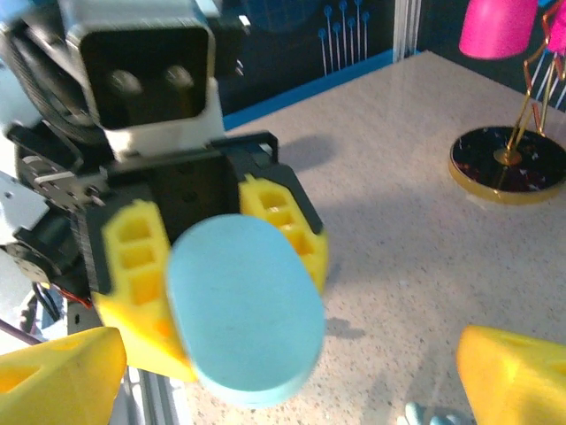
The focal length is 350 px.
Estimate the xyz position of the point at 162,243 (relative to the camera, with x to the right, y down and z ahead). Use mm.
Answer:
(-44, 10, 124)

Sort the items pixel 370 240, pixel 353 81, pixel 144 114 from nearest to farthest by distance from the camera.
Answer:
pixel 144 114, pixel 370 240, pixel 353 81

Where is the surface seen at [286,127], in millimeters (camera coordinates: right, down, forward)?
(5, -175, 684)

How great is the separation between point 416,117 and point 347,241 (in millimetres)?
309

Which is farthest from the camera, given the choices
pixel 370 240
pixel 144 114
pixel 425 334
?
pixel 370 240

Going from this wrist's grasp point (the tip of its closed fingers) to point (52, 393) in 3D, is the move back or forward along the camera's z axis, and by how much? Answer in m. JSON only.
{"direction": "back", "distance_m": 0.026}

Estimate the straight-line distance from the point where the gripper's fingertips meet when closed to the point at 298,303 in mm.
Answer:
13

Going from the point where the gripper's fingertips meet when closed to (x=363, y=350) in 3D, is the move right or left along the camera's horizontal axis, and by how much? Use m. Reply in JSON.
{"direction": "right", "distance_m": 0.085}

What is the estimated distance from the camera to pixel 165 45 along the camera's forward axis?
0.109 m

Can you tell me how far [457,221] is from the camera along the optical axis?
465 mm

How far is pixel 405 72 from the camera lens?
2.449ft

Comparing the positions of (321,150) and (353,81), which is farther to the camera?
(353,81)

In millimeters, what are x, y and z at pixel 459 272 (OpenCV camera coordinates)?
(212, 68, 416)

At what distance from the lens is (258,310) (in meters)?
0.100

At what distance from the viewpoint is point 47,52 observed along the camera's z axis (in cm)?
15.8

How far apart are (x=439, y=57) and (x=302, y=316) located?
0.833m

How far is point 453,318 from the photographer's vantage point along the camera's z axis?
0.381m

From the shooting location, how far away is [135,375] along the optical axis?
0.400 m

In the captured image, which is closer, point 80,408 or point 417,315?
point 80,408

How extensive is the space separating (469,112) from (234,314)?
657mm

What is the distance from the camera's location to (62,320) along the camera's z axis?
0.468m

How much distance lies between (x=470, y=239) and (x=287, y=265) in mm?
412

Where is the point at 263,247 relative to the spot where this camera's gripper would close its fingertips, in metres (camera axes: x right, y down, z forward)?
(-0.008, -0.024, 0.019)

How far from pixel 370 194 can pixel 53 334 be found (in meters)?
0.482

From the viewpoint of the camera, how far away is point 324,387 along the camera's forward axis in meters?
0.358

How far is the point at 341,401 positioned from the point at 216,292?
304 millimetres
